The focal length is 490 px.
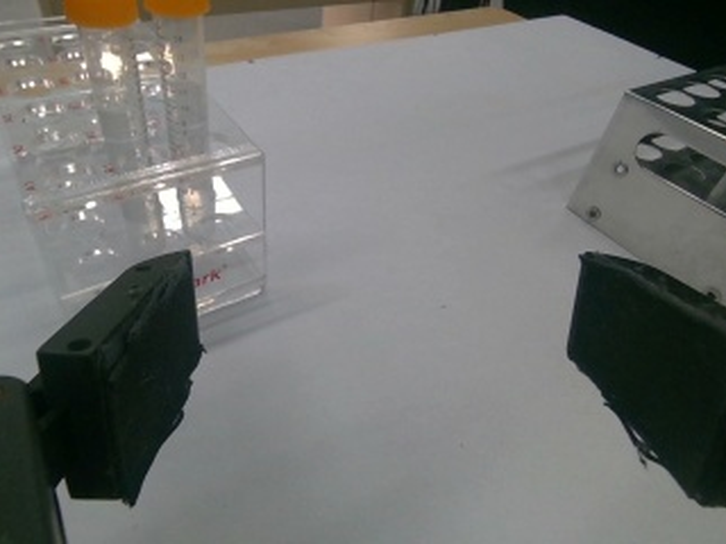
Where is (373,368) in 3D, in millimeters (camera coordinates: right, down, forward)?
(4, 39, 202)

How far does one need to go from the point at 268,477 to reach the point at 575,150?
0.996 ft

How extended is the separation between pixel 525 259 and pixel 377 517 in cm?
15.7

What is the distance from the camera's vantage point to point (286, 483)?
0.538ft

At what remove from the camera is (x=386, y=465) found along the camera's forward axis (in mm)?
174

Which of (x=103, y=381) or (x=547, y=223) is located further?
(x=547, y=223)

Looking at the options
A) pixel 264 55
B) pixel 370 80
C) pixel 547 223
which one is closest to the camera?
pixel 547 223

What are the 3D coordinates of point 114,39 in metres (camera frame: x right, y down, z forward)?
(-0.078, -0.073, 0.149)

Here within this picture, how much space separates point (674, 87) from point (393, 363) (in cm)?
20.8

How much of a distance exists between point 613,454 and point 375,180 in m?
0.187

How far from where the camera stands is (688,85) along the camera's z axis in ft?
0.878

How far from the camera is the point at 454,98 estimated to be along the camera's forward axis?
0.391 metres

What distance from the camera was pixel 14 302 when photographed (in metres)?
0.201

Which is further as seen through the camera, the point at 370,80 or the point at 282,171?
the point at 370,80

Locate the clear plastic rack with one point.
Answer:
[134, 205]

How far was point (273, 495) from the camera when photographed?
0.528ft

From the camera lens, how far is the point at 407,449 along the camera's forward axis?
0.179 meters

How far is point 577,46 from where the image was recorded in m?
0.510

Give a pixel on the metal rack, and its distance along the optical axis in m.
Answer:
(704, 184), 0.247 m
